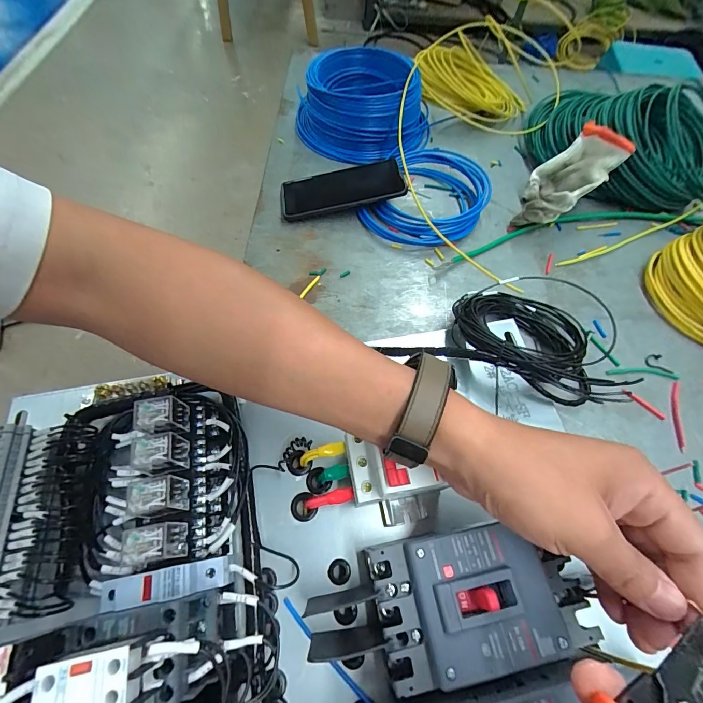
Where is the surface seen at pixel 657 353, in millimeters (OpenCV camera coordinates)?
(346, 2, 399)

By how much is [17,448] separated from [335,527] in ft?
0.83

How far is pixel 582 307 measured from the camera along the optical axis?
422 mm

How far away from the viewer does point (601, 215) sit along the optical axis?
51.0cm

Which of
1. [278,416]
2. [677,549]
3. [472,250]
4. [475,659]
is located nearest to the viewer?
[677,549]

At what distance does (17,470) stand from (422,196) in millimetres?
536

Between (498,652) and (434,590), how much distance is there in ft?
0.15

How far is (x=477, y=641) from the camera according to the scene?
0.680ft

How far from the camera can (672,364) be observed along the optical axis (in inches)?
15.48

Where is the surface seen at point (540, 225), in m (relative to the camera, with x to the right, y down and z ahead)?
(0.261, -0.175, 0.488)

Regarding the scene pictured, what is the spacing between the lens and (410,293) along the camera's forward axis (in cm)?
42.3

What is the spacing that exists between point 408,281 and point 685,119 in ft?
1.61

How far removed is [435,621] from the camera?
0.694 feet

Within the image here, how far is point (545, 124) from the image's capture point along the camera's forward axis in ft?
1.83

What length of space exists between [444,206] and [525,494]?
0.42m

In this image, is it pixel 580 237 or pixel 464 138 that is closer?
pixel 580 237

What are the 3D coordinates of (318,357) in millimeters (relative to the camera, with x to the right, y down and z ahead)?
(-20, 3, 212)

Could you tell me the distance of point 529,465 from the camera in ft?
0.61

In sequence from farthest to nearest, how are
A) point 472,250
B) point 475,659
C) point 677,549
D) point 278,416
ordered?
point 472,250, point 278,416, point 475,659, point 677,549

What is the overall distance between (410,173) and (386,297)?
0.25 metres

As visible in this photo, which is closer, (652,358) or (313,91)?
(652,358)

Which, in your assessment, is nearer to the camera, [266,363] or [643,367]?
[266,363]

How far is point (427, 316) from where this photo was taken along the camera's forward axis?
1.338 feet
